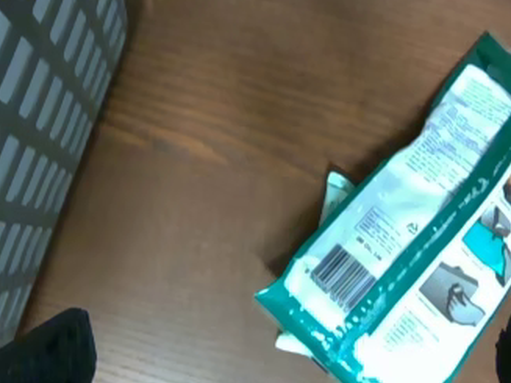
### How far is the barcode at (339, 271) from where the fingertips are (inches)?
10.1

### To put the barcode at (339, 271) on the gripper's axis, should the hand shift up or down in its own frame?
down

